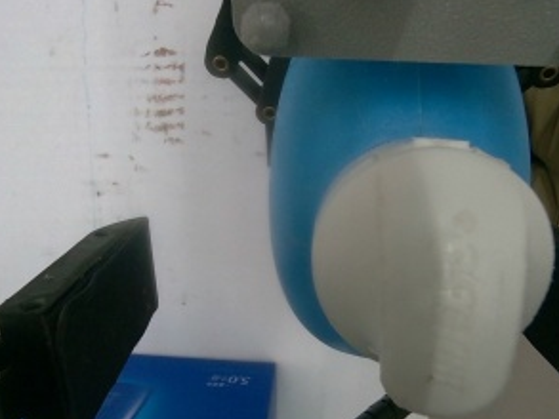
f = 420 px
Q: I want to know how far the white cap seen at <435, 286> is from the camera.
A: 5.5 cm.
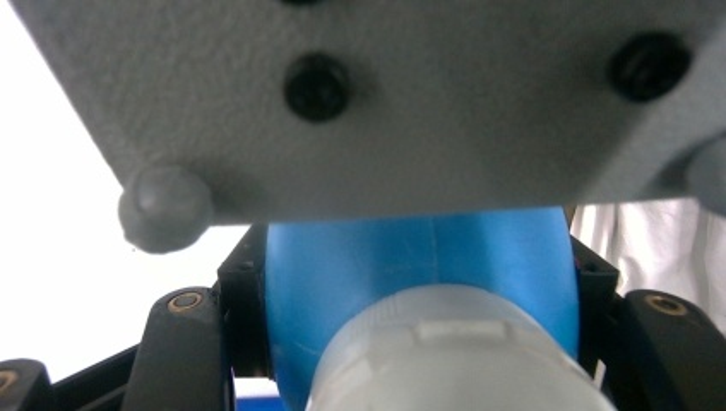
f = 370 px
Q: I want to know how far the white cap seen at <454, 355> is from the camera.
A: 5.0 cm.
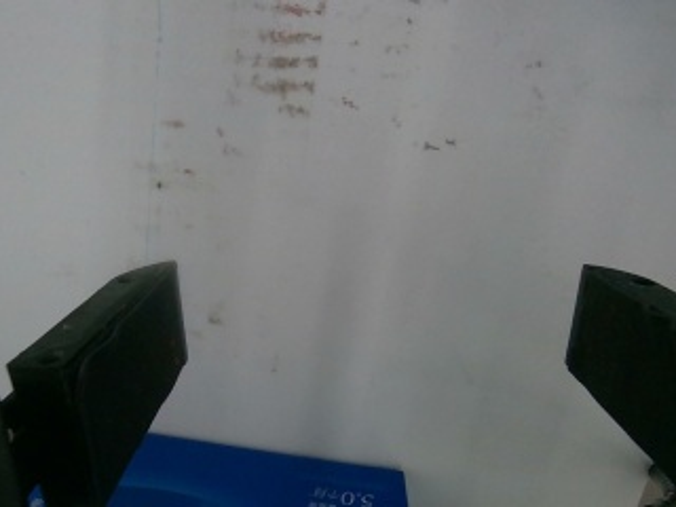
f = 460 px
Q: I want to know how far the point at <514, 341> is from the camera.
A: 24.6 cm.
